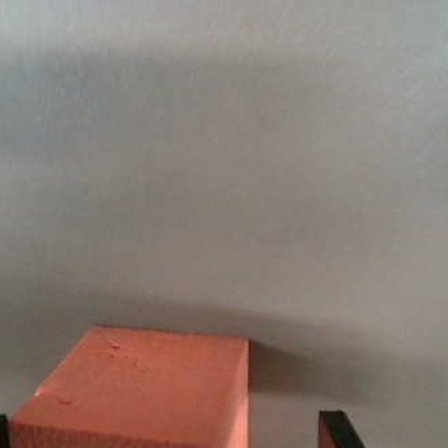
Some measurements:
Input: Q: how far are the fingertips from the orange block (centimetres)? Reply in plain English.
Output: The gap from the gripper tips to the orange block is around 3.2 cm.
